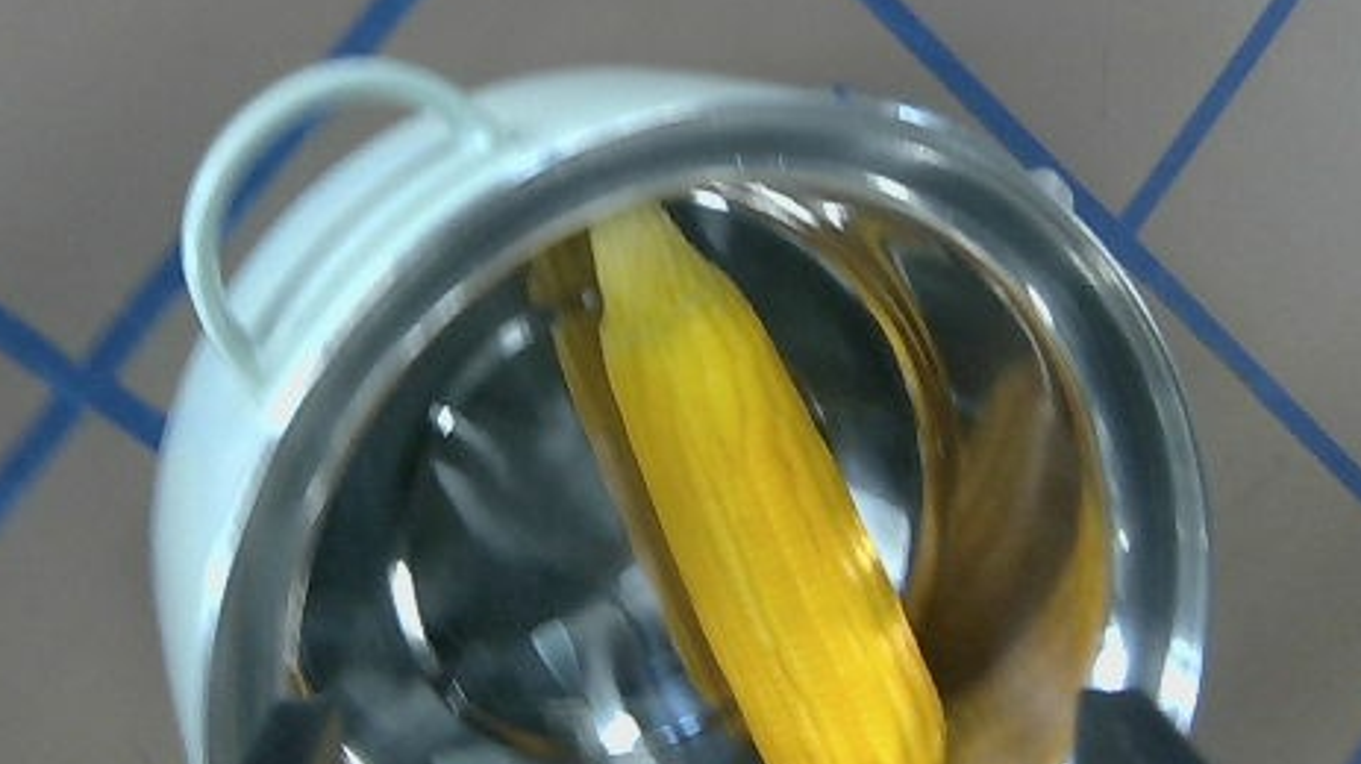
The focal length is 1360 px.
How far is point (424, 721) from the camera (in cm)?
36.2
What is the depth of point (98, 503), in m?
0.37
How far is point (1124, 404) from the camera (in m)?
0.32
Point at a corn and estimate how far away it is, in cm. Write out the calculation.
Position in the image: (798, 606)
Endpoints: (671, 554), (840, 476)
Apparent span = √((840 - 671)² + (554 - 476)²) = 186 px
Actual span ≈ 4.7 cm
Distance = focal length × actual span / apparent span = 1360 × 4.7 / 186 = 34.4 cm
